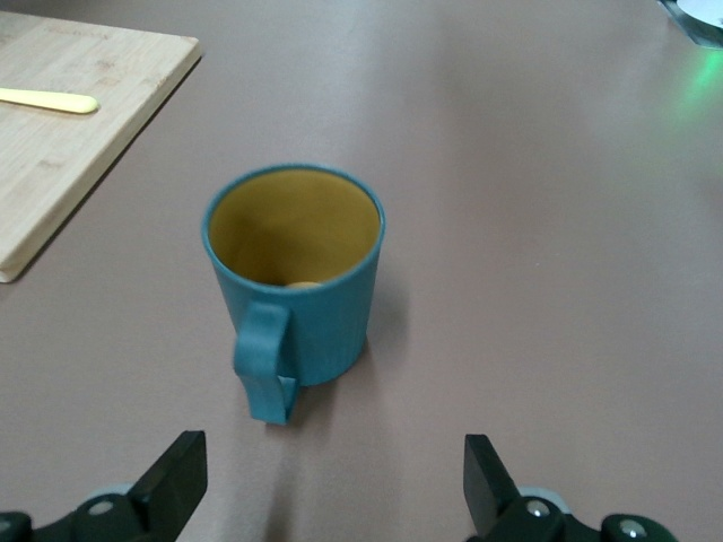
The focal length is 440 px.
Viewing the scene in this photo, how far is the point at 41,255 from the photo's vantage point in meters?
0.291

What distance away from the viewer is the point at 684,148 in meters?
0.433

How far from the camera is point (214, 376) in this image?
247 mm

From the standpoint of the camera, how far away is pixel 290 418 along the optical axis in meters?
0.235

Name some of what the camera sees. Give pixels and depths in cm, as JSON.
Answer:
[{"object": "cup", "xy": [296, 277], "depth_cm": 27.6}]

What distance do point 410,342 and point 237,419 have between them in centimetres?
10.9

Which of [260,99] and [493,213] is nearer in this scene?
[493,213]

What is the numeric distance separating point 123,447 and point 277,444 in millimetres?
77

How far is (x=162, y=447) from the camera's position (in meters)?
0.220

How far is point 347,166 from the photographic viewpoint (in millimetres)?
376

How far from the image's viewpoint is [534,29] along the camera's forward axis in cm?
60.0

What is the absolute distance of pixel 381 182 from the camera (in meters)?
0.366

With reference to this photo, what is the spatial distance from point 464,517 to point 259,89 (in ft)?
1.368

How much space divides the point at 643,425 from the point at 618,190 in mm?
220

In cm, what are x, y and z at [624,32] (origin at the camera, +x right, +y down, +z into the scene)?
(36.9, -34.7, 61.7)

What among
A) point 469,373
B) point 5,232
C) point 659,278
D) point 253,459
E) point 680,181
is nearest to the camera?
point 253,459

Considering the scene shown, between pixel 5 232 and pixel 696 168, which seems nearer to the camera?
pixel 5 232

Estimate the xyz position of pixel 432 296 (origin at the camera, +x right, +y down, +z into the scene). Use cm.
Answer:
(4.5, 1.4, 29.4)
